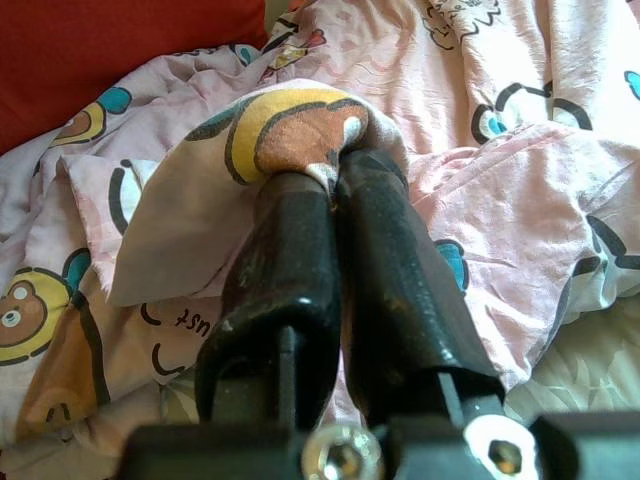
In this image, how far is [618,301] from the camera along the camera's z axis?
0.325 metres

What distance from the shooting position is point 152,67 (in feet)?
1.643

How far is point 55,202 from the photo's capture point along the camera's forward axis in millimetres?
339

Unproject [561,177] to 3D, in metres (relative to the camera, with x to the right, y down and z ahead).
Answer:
(0.178, -0.042, 0.286)

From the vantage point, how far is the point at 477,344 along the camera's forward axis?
0.075 m

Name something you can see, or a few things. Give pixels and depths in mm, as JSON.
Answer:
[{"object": "blanket", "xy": [299, 126], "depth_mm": 74}]

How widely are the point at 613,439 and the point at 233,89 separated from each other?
1.810ft

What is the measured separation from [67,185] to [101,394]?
17.7 centimetres

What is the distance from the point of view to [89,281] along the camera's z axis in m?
0.318

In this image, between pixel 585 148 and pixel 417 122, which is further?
pixel 417 122

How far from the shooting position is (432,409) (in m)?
0.068

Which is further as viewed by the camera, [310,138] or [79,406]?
[79,406]

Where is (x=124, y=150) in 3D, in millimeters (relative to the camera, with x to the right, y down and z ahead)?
(-188, -84, 393)

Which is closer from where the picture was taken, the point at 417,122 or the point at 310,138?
the point at 310,138

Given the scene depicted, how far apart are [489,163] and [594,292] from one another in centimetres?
11.8

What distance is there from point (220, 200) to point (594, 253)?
0.273 m

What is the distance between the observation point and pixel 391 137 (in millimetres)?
97

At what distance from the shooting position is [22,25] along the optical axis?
0.346 meters
